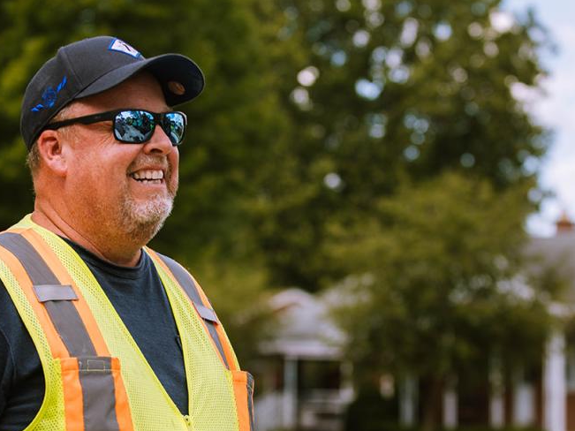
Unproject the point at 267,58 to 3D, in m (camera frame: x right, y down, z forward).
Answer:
(-0.41, -3.14, 28.45)

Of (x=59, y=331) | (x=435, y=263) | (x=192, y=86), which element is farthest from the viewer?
(x=435, y=263)

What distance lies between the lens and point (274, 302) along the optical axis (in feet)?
121

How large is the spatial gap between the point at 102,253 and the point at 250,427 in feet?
1.72

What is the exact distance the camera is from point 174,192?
10.3ft

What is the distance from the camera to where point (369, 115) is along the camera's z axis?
48922 millimetres

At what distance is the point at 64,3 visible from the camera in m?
21.3

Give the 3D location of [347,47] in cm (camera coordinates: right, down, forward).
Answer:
(206, -578, 4880)

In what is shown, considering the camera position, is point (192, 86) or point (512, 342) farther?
point (512, 342)

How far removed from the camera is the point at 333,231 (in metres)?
22.8

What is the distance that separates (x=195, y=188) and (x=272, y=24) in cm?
2484

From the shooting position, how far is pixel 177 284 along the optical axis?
10.6 ft

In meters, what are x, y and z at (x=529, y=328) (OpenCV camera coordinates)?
(3.54, 1.66, 20.74)

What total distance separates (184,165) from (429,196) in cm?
424

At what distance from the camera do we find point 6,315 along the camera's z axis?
2636 mm

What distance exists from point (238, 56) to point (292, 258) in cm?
2157

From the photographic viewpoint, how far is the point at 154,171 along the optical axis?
9.91 feet

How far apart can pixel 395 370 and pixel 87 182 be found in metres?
18.1

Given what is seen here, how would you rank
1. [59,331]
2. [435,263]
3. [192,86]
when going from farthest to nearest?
[435,263] > [192,86] > [59,331]

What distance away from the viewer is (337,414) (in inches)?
1495

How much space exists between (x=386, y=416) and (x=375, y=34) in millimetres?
16201

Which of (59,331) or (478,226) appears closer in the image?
(59,331)

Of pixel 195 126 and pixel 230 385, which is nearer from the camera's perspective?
pixel 230 385
